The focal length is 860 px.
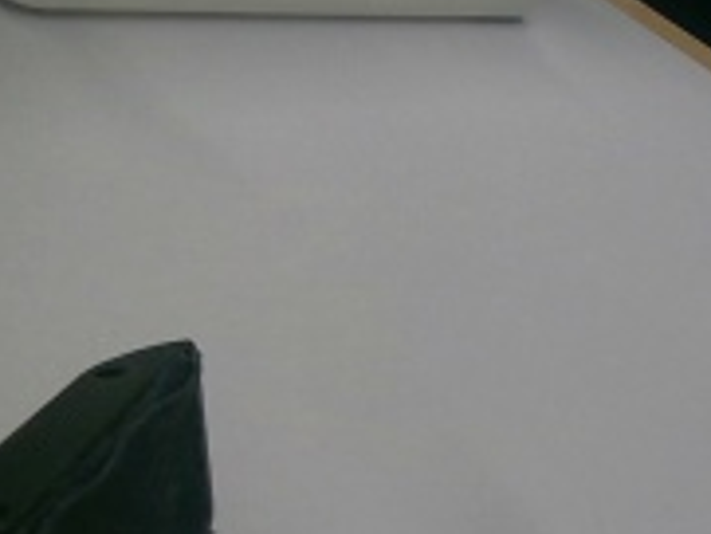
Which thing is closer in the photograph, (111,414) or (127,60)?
(111,414)

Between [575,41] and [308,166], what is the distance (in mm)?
229

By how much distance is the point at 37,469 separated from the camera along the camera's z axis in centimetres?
7.2

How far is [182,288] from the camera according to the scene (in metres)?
0.23

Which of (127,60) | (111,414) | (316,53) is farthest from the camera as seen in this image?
(316,53)

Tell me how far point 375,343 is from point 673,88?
0.29 m

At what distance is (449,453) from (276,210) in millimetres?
100

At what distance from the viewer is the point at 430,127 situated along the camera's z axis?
33.8 centimetres

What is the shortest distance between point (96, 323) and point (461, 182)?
0.15 m

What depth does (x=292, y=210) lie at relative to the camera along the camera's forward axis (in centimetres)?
27.2

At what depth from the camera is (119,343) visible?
21.3cm

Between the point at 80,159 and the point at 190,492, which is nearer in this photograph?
the point at 190,492

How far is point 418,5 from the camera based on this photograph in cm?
40.9

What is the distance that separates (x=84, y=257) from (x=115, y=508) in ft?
0.55

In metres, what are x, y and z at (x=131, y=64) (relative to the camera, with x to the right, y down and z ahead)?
(-0.077, -0.070, 0.318)

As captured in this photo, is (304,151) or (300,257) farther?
(304,151)

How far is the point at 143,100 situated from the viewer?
301 mm

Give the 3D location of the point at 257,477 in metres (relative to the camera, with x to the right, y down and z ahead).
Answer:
(-0.021, 0.047, 0.190)

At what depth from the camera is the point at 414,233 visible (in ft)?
0.91

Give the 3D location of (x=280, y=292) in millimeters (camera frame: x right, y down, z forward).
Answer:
(-20, 7, 241)

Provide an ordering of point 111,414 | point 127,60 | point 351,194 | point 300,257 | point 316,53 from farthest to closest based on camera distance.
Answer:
point 316,53 → point 127,60 → point 351,194 → point 300,257 → point 111,414

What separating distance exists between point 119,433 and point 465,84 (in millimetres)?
321

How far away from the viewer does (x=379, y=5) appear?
39.8 centimetres
